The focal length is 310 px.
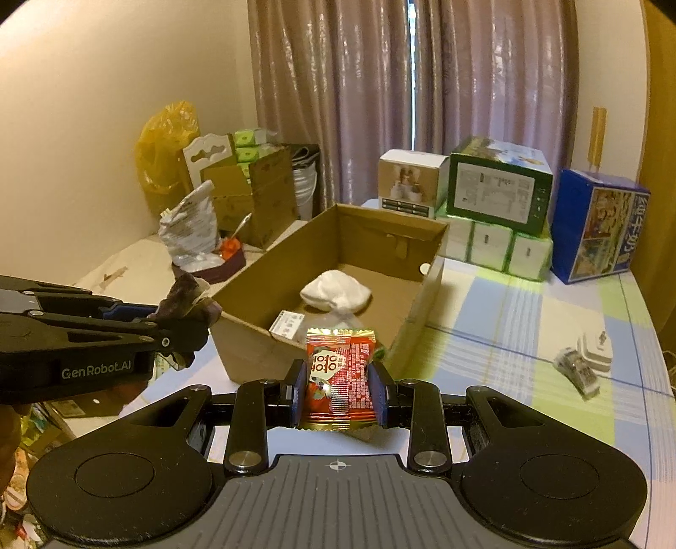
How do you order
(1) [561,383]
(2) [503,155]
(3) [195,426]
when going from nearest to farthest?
(3) [195,426] < (1) [561,383] < (2) [503,155]

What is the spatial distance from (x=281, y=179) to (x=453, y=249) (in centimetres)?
104.3

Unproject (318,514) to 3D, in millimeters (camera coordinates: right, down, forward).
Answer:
(-3, 37, 43)

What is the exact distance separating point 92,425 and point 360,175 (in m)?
1.74

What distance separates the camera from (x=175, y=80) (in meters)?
1.29

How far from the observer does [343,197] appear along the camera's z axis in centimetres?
184.8

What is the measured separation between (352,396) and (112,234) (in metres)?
1.71

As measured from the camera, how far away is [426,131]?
4.595 feet

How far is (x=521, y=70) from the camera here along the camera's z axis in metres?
1.02

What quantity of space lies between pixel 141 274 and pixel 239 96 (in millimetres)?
1358

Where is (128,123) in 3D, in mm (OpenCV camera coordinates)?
(-1048, -852, 1172)

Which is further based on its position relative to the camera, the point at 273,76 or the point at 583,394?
the point at 273,76

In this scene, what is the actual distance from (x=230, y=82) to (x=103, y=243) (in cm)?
127.0

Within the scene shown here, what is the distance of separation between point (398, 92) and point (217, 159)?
3.250ft

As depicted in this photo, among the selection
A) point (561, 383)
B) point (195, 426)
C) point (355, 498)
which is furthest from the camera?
point (561, 383)

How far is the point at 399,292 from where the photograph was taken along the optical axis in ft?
1.83

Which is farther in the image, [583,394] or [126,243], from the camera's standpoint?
[126,243]

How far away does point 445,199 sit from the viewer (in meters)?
0.67

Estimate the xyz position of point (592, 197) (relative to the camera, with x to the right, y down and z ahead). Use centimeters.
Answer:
(47.9, -17.9, 42.9)

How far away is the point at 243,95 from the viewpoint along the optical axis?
1756 millimetres

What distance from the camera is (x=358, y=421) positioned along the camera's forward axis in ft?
0.41

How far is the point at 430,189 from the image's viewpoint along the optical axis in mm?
619

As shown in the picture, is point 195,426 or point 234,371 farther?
point 234,371
